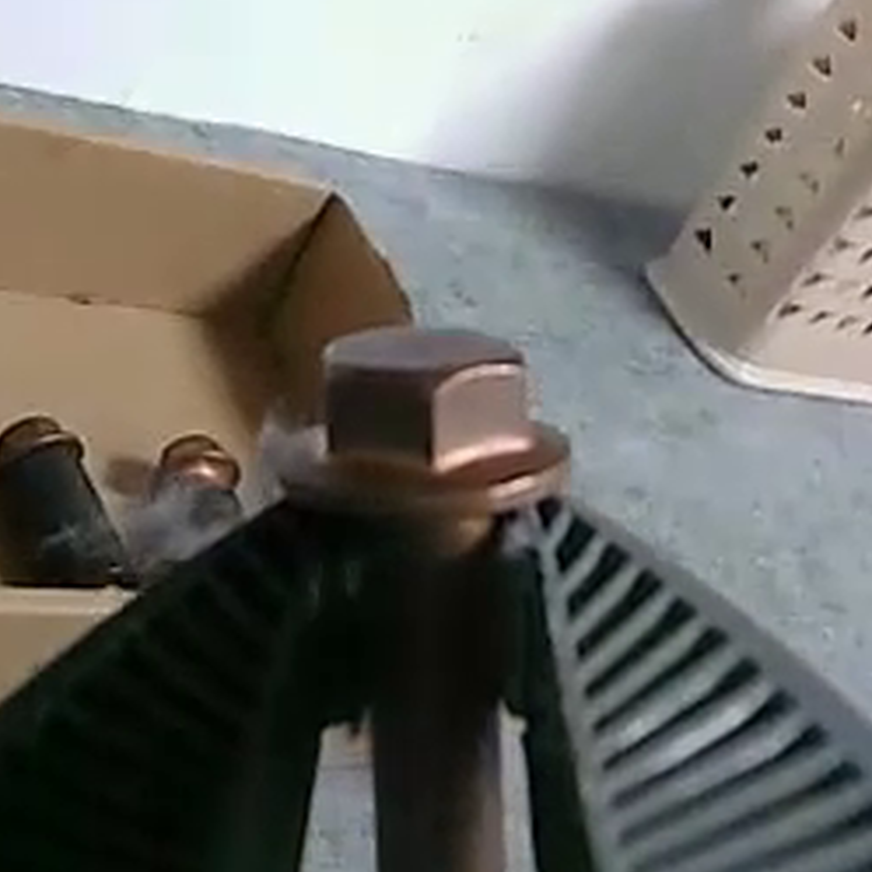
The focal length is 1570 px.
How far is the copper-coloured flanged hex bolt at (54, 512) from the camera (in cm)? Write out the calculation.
Actual span ≈ 1.9 cm
Edge pixels: (13, 530), (96, 495)
Span in the image = sqrt((96 - 13)^2 + (530 - 495)^2) = 90 px
Distance = focal length * actual span / span in the image = 1570 * 1.9 / 90 = 33.1 cm
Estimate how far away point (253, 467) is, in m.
0.415
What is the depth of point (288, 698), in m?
0.107
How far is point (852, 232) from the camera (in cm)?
58.6
